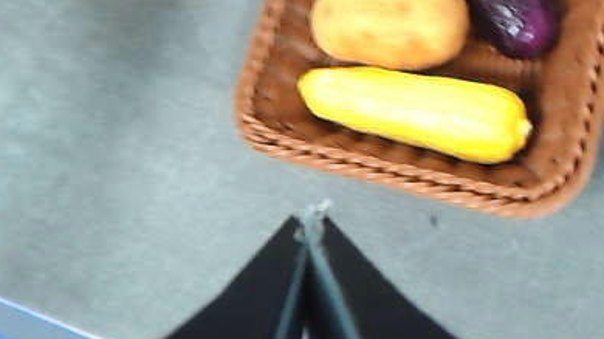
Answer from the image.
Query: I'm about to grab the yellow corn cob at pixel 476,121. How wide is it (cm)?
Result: roughly 3.7 cm
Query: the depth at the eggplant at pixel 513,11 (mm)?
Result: roughly 378 mm
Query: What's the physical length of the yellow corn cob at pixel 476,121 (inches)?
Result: roughly 5.1 in
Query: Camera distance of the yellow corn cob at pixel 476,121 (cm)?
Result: roughly 36.3 cm
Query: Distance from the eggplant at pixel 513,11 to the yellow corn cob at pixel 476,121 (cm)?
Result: roughly 6.5 cm
